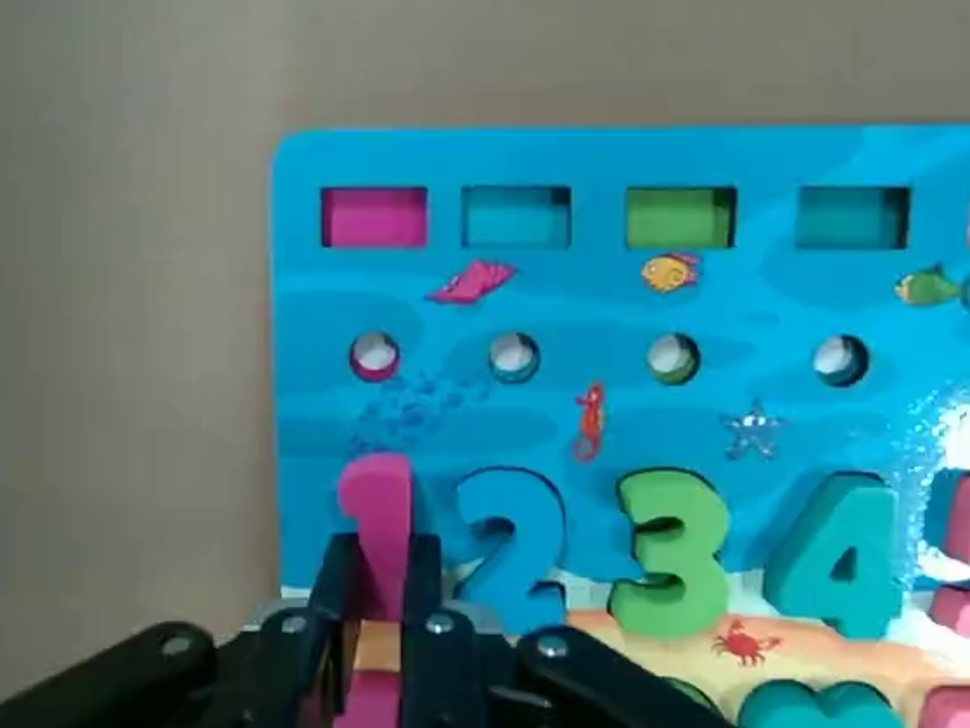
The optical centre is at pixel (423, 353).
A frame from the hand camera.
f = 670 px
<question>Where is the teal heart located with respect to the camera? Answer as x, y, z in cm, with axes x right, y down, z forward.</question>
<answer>[10.2, 8.9, 16.1]</answer>
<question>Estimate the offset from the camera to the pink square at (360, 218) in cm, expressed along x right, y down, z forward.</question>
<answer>[-1.5, -3.2, 15.9]</answer>
